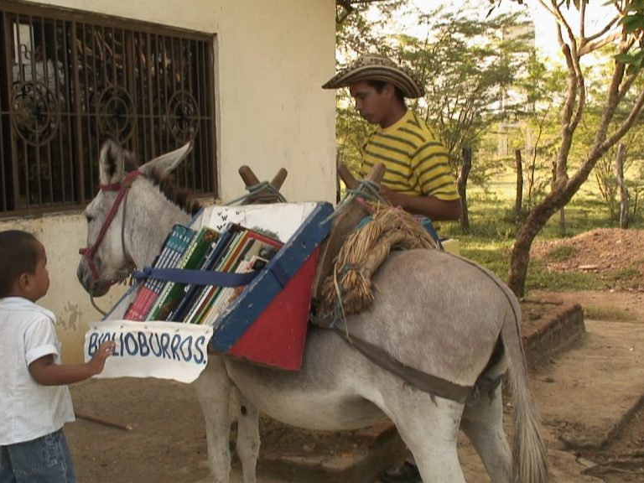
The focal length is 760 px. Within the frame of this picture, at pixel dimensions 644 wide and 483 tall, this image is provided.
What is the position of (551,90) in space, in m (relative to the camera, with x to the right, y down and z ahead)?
(5.04, -3.31, 16.81)

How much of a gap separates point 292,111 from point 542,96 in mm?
10340

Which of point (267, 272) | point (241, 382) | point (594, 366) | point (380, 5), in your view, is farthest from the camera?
point (380, 5)

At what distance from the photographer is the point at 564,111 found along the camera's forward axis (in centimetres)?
855

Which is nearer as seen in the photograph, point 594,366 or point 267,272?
point 267,272

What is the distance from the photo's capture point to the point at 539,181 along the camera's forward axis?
63.0ft

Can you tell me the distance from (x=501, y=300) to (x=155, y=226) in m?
1.55

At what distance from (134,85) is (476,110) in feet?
39.0

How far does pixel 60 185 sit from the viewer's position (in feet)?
18.9

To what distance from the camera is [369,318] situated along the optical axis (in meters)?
2.69

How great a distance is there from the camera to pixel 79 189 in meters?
5.89

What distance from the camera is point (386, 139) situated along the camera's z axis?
3587mm

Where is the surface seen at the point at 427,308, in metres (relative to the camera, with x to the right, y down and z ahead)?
(0.36, 0.23, 2.64)

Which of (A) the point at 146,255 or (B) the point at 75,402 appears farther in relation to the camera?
(B) the point at 75,402

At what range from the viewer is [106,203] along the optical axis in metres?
3.43

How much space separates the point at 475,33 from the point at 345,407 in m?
15.1

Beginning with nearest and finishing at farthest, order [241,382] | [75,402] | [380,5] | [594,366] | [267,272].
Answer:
[267,272] → [241,382] → [75,402] → [594,366] → [380,5]

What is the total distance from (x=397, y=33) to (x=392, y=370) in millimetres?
14820

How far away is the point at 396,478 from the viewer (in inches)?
157

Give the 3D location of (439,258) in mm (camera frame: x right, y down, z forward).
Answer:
(427, 62, 2767)

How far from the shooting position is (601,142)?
828 cm

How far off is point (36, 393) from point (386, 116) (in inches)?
77.2
